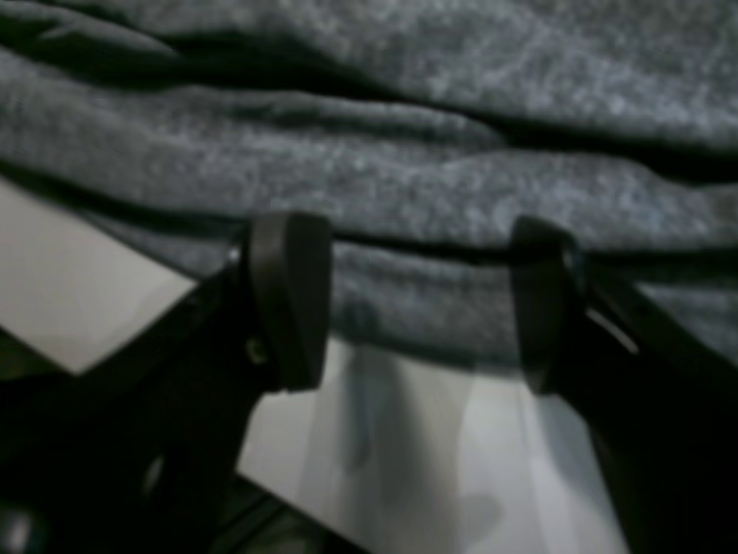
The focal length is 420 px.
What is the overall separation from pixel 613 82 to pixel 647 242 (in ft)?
0.160

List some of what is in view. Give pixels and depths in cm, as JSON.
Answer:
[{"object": "t-shirt", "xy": [419, 170], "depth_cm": 11.9}]

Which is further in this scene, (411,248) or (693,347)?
(411,248)

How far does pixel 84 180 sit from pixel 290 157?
2.80 inches

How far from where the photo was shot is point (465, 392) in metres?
0.121

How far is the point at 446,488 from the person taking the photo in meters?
0.119

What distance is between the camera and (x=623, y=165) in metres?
0.105

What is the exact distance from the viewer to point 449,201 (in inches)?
4.45

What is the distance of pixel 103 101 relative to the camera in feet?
0.499

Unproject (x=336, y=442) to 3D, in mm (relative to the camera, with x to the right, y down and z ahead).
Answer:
(-9, 50, 130)

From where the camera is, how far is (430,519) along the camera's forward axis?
0.392 feet

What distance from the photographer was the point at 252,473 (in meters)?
0.135

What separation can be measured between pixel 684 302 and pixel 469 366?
0.059 m

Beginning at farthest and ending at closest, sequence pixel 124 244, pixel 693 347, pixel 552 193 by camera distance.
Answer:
pixel 124 244 > pixel 552 193 > pixel 693 347

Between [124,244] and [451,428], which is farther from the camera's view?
[124,244]

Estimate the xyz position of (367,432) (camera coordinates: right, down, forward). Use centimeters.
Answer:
(0.0, 4.7, 12.8)

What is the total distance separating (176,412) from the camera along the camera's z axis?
0.069m

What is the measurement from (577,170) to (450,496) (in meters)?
0.098
